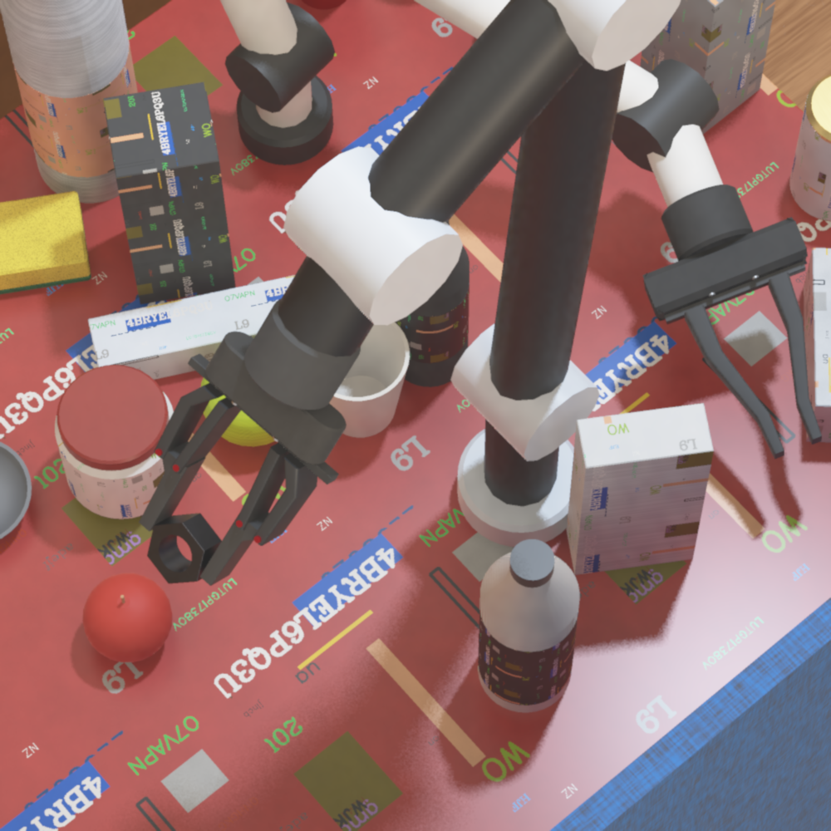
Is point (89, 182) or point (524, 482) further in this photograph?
point (89, 182)

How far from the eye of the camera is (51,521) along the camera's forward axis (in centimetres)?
221.7

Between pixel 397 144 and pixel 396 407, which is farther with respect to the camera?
pixel 396 407

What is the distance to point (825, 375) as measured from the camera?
7.205 ft

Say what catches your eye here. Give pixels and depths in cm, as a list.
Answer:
- nut (170, 553): 185.0 cm
- box (638, 488): 206.8 cm

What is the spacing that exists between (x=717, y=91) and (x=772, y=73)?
1.003 metres

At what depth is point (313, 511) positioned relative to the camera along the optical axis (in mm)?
2219

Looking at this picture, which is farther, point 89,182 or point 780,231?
point 89,182

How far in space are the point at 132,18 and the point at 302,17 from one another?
601 millimetres

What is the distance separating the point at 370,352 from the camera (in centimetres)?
223.7

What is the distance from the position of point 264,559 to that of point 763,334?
1.392 ft

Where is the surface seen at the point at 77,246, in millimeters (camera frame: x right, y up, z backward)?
(-261, 131, -2283)

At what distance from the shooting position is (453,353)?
222.7cm

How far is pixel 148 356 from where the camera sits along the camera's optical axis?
2234 millimetres

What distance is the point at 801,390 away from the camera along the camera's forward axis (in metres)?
2.143

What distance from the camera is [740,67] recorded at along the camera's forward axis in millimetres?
2313

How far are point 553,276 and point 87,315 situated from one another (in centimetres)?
53.4

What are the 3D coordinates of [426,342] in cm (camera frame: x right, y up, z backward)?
(0.8, 5.4, -219.8)
